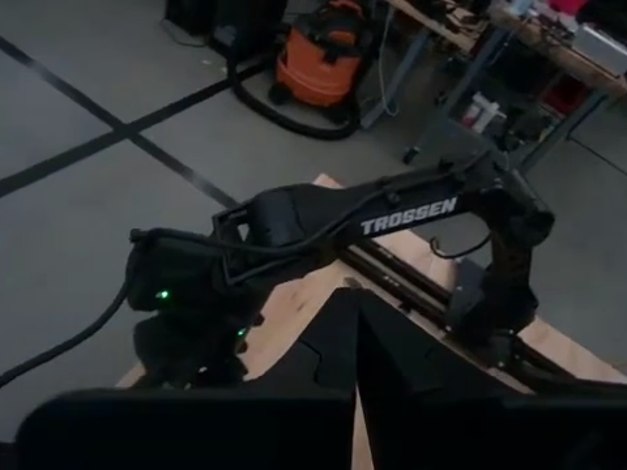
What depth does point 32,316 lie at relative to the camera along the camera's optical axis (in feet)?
4.26

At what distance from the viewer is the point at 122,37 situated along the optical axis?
2.48 metres

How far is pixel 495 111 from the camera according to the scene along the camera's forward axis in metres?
2.58

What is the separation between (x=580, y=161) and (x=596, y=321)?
7.128 ft

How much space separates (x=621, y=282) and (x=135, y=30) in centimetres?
353.8

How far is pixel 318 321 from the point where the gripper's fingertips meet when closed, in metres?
0.03

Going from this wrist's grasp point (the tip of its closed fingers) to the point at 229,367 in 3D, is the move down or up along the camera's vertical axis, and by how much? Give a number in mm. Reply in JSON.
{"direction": "down", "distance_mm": 112}

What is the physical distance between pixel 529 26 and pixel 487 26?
0.894 ft

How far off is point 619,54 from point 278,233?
241.2 cm

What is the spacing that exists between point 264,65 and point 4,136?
166.0cm

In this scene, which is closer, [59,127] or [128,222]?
[128,222]

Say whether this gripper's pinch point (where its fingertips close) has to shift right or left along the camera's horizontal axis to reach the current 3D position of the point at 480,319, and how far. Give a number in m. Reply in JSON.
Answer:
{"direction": "right", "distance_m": 0.268}

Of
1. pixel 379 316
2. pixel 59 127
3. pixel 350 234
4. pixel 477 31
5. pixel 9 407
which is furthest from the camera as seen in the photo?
pixel 477 31

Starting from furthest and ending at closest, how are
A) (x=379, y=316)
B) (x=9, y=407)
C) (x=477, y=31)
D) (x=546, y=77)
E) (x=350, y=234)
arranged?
(x=546, y=77), (x=477, y=31), (x=9, y=407), (x=350, y=234), (x=379, y=316)

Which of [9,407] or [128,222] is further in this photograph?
[128,222]

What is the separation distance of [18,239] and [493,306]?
4.958 ft

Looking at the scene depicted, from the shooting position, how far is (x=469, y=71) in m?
2.31

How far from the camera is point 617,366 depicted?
2.20m

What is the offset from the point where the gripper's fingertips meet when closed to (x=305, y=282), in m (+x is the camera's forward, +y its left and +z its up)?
(0.582, 0.026, -0.058)

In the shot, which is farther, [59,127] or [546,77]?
[546,77]

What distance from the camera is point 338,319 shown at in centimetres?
8.5

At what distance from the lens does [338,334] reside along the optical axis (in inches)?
3.02

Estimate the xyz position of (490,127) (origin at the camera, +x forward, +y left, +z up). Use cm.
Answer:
(259.3, -109.5, 66.6)

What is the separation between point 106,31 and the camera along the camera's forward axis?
2450mm

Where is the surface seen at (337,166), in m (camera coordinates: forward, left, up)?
(2.443, -0.139, 0.394)

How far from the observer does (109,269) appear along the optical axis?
4.907 feet

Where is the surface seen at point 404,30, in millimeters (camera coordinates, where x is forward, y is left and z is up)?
(3498, -754, 1697)
